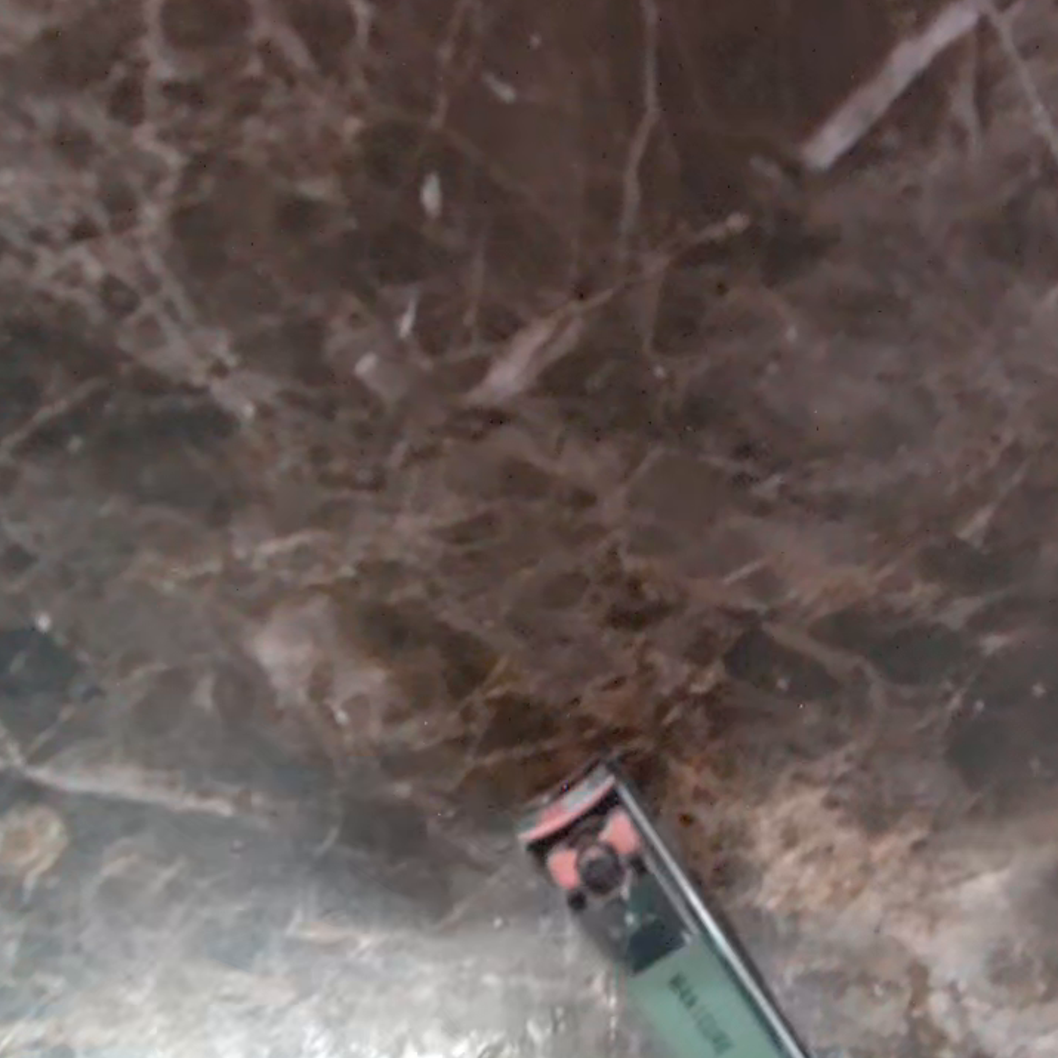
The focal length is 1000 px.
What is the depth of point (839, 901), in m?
0.12
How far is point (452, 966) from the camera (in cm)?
11.9
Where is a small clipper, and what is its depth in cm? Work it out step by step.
Pixel: (605, 857)
Edge pixels: (635, 1002), (731, 935)
Size in pixels = √((731 − 635)² + (1002 − 935)²) = 117 px
Real size ≈ 1.3 cm
Distance = focal length × real size ÷ size in pixels = 1000 × 1.3 ÷ 117 = 11.1 cm
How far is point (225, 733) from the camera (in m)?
0.11
